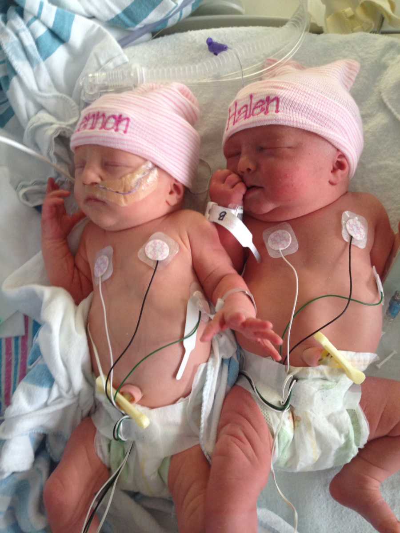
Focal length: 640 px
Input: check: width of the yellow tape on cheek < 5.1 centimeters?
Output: yes
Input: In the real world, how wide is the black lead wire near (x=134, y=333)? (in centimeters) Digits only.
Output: 0.2
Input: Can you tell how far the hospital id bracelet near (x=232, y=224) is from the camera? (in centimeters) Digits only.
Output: 51.5
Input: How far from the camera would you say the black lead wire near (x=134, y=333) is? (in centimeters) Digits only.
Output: 50.5
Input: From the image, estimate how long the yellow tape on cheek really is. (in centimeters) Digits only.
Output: 5.8
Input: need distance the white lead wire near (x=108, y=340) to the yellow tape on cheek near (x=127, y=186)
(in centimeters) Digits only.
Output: 12.4
